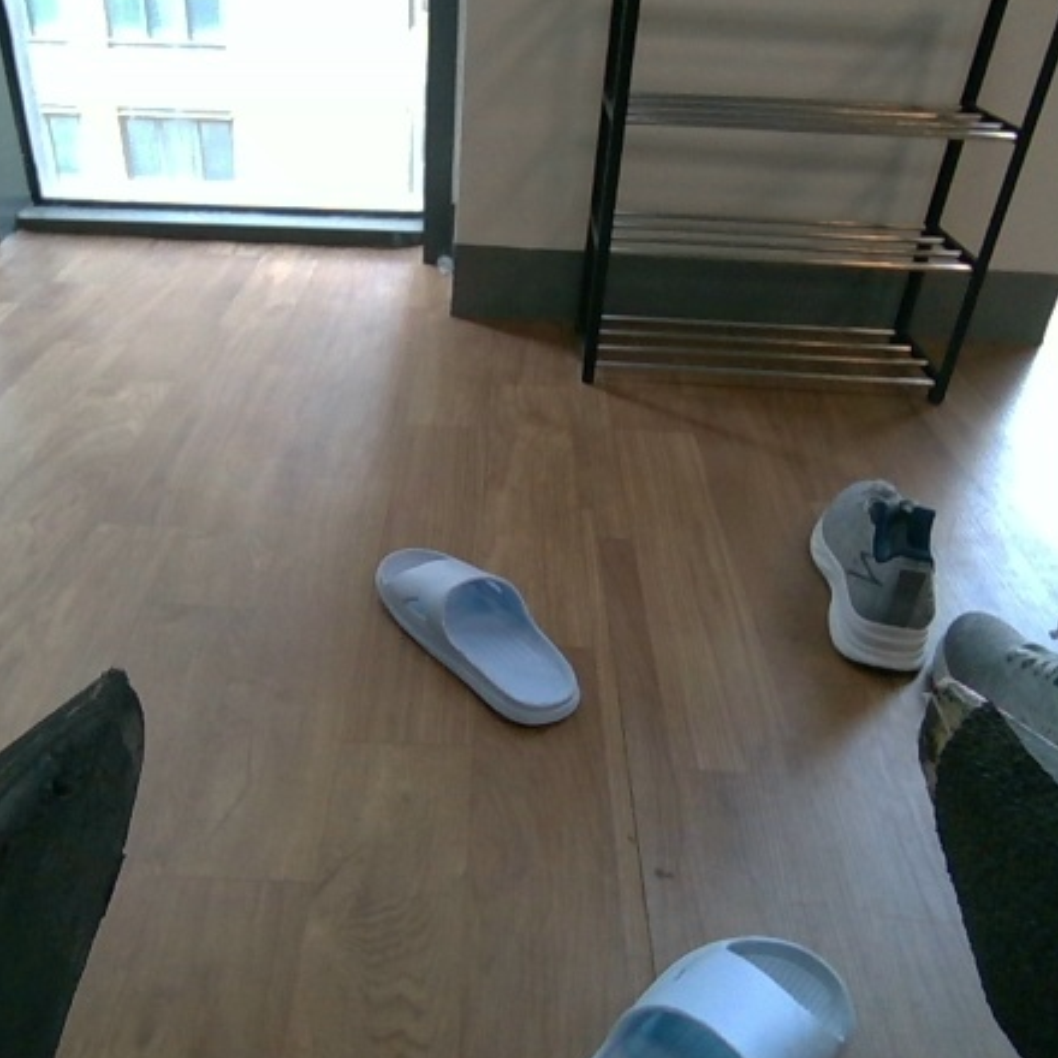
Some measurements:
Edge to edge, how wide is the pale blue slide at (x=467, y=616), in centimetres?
8.9 cm
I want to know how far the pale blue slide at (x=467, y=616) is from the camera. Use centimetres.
Its depth is about 82.0 cm.
